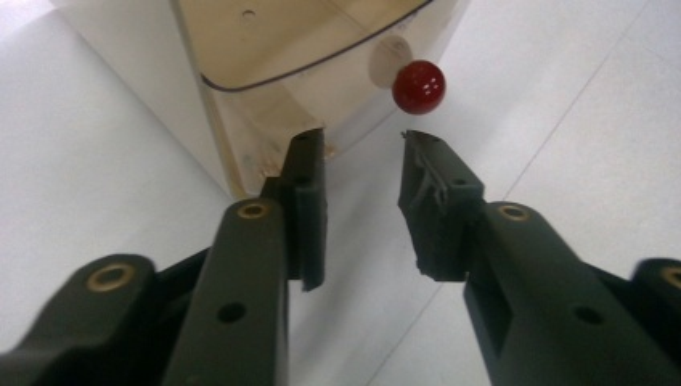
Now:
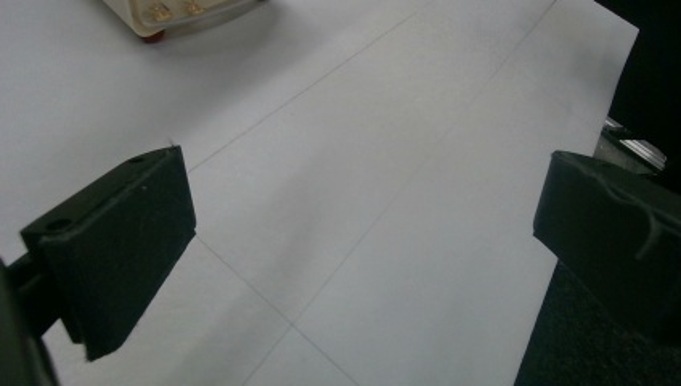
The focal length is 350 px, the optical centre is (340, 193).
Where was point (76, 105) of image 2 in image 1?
hidden
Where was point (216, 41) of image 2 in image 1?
[338, 164]
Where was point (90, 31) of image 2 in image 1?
[172, 179]
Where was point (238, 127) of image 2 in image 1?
[389, 330]
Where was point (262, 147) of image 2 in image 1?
[429, 364]
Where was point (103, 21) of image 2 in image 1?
[187, 158]
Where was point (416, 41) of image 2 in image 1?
[618, 109]
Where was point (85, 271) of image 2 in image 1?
on the gripper
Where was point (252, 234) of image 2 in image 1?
out of view
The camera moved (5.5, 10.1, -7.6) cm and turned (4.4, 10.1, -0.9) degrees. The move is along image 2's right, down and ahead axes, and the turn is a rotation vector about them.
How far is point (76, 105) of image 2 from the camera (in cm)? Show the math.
Match in image 1: hidden, so can't triangulate
Depth by eye ≈ 18.4 cm
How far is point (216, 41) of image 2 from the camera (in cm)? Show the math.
Match in image 1: (338, 164)
Lens distortion: small
Without the rotation = (338, 164) rotated by (-4.4, -10.1, 0.9) degrees = (276, 190)
Disparity in y = 190 − 41 = 149 px
Pixels from centre = 190 − 193 = -3 px
Depth = (focal length × move down − pixels from centre × move ahead) ÷ disparity = (350 × 10.1 − (-3) × (-7.6)) ÷ 149 = (3535 − 22.8) ÷ 149 = 3512.2 ÷ 149 = 23.6 cm
